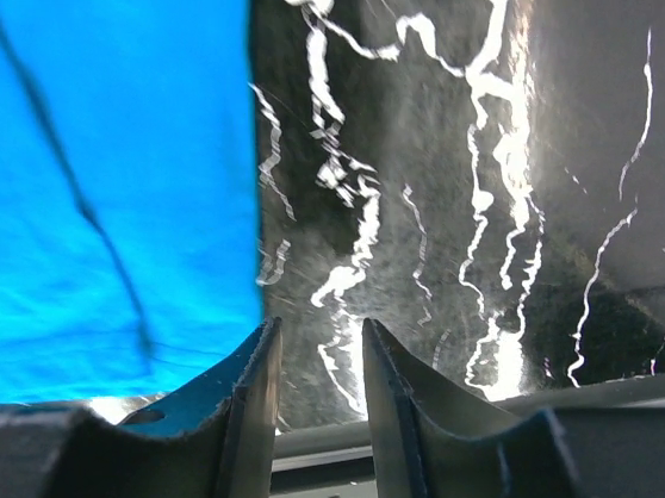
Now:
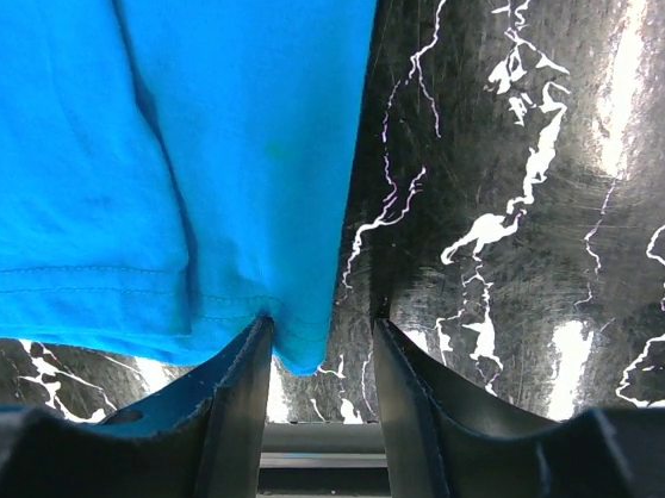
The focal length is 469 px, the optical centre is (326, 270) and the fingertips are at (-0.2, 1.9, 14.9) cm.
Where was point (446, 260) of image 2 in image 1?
[318, 303]
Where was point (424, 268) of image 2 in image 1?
[302, 311]
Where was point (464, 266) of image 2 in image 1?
[333, 306]
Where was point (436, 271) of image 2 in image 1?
[311, 311]
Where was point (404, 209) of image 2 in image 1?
[277, 270]
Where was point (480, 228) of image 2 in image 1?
[335, 277]
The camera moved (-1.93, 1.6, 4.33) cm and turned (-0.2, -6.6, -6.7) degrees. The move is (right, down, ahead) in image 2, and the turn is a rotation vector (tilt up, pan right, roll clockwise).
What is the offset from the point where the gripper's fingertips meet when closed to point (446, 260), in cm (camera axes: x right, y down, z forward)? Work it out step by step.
Same point in image 1: (318, 303)
Lens distortion: small
Without the rotation = (318, 303) rotated by (0.2, 6.6, 6.7) degrees = (368, 303)
Parallax in x = 368 − 446 = -78 px
Pixels from centre = 368 − 326 = 42 px
Depth = (focal length × move right − pixels from centre × move ahead) / parallax = (469 × (-1.93) − 42 × 4.33) / (-78) = (-905.17 − 181.86) / (-78) = -1087.03 / (-78) = 13.9 cm
Right of the camera = (x − centre x) × depth / focal length = (446 − 326) × 13.9 / 469 = 3.6 cm
Down from the camera = (y − centre y) × depth / focal length = (260 − 270) × 13.9 / 469 = -0.3 cm
Offset = (right, down, depth) − fingertips = (3.6, -0.3, 13.9) − (-0.2, 1.9, 14.9) = (3.8, -2.2, -1.0) cm
Between the fingers? no
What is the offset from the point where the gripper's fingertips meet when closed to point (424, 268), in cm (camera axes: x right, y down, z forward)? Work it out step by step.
Same point in image 1: (302, 311)
Lens distortion: small
Without the rotation = (302, 311) rotated by (0.2, 6.6, 6.7) degrees = (351, 309)
Parallax in x = 351 − 424 = -73 px
Pixels from centre = 351 − 326 = 25 px
Depth = (focal length × move right − pixels from centre × move ahead) / parallax = (469 × (-1.93) − 25 × 4.33) / (-73) = (-905.17 − 108.25) / (-73) = -1013.42 / (-73) = 13.9 cm
Right of the camera = (x − centre x) × depth / focal length = (424 − 326) × 13.9 / 469 = 2.9 cm
Down from the camera = (y − centre y) × depth / focal length = (268 − 270) × 13.9 / 469 = -0.1 cm
Offset = (right, down, depth) − fingertips = (2.9, -0.1, 13.9) − (-0.2, 1.9, 14.9) = (3.1, -2.0, -1.0) cm
Between the fingers? no
